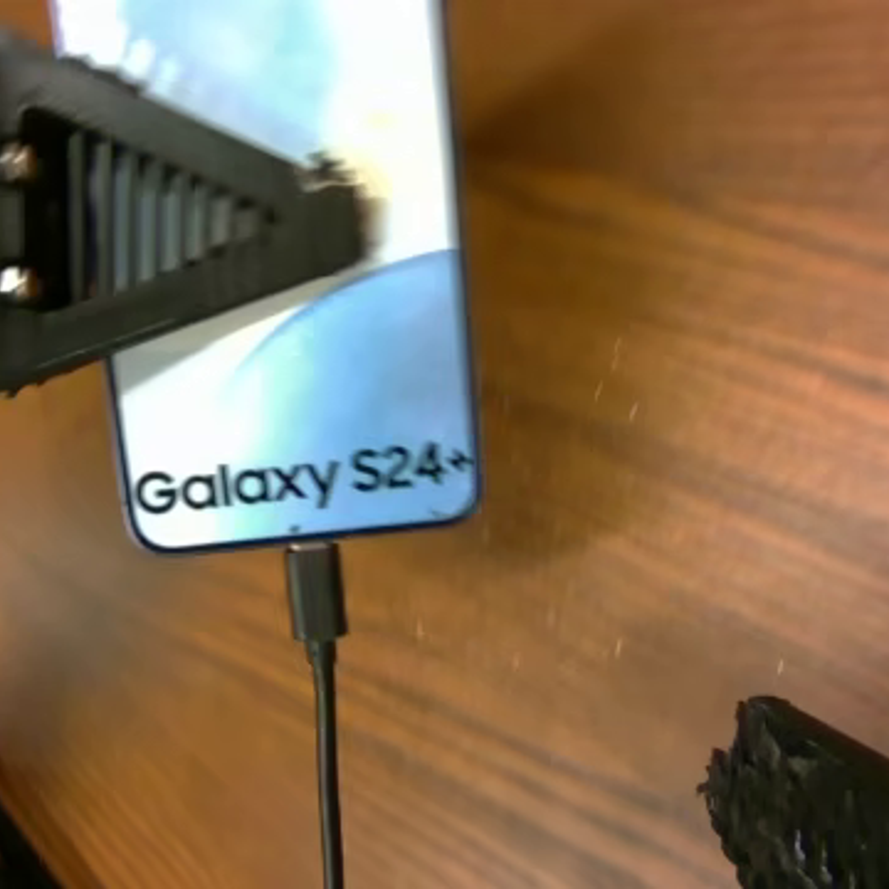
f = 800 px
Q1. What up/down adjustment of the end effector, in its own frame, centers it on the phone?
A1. up: 11 millimeters

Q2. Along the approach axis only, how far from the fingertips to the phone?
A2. approximately 77 millimeters

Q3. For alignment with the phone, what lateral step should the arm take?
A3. left: 11 millimeters

